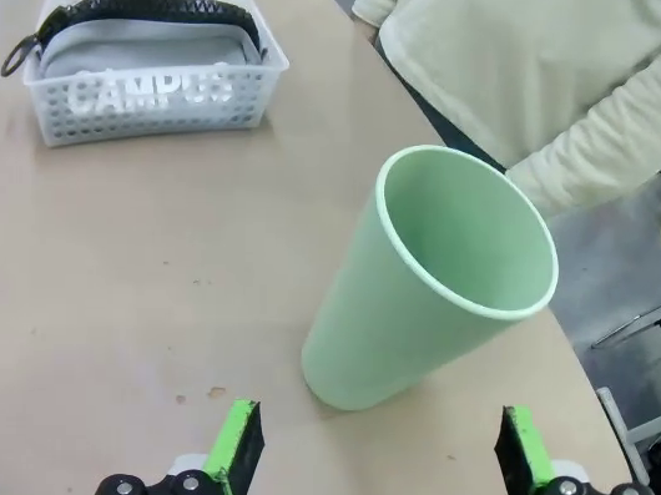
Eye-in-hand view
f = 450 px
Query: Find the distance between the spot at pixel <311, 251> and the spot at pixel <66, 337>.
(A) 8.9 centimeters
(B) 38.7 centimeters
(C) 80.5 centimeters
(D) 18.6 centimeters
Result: D
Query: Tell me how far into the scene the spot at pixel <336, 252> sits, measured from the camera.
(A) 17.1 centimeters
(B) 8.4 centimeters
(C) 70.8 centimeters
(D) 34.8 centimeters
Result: D
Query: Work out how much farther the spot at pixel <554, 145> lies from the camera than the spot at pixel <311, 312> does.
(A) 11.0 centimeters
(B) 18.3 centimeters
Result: A
